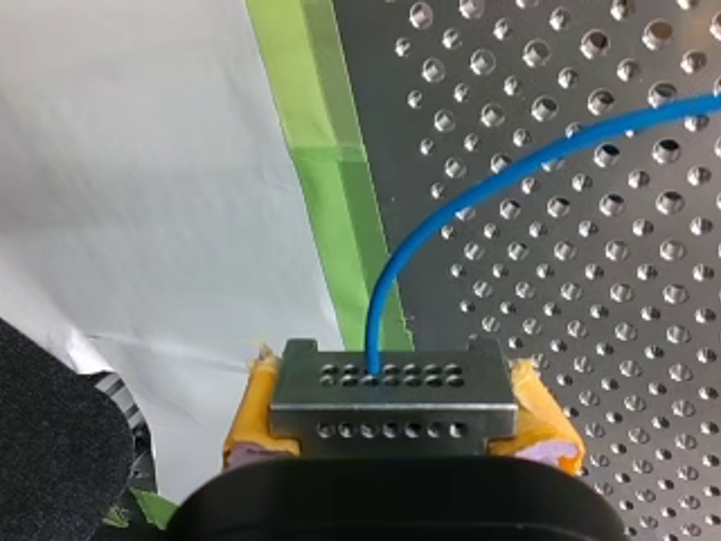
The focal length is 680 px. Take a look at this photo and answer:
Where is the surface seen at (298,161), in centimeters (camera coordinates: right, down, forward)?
(-2.8, -5.0, 31.5)

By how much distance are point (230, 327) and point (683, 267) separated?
270 mm

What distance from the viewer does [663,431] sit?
0.994ft

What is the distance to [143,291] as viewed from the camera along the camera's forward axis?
468 millimetres

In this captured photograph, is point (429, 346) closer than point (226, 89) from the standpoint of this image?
No

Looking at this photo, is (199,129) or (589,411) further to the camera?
(199,129)

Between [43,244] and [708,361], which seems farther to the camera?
[43,244]

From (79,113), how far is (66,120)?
0.58 inches

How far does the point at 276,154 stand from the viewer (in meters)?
0.322

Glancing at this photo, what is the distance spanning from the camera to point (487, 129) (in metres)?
0.263

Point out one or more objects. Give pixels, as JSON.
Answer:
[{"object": "small perforated metal block", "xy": [395, 411]}, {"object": "thin blue cable", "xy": [528, 158]}]

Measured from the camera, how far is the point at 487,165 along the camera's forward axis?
0.271 m

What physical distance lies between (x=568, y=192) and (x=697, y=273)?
0.058 metres

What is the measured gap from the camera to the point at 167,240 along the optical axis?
412mm

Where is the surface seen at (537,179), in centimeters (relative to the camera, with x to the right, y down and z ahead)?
(6.9, -3.6, 26.5)

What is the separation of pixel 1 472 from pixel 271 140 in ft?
1.202

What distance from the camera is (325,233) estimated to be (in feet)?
1.089

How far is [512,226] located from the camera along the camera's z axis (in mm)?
282
